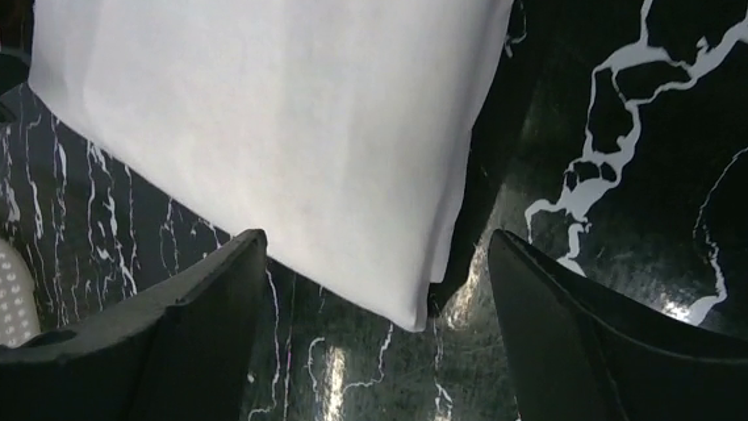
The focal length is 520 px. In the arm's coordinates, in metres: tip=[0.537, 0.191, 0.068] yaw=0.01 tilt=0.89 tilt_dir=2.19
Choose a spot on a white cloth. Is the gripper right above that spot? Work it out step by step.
White cloth: at (270, 28)
Where the gripper would land: (433, 214)
Gap right in the image ≈ -0.060 m
Gap up in the image ≈ 0.065 m
Image right, in the arm's axes = (cos(yaw), sin(yaw)) = (cos(0.01), sin(0.01)) = (1.000, 0.010)
Image up, in the arm's axes = (-sin(yaw), cos(yaw)) = (-0.010, 1.000)
Move = gap right × image right + gap up × image up = -0.060 × (1.000, 0.010) + 0.065 × (-0.010, 1.000) = (-0.061, 0.064) m
Goal = tip + move = (0.537, 0.191) + (-0.061, 0.064) = (0.476, 0.255) m
Distance to move = √((-0.061)² + 0.064²) = 0.088 m
Lined up (within 0.02 m)? 0.088 ≥ 0.02, so no
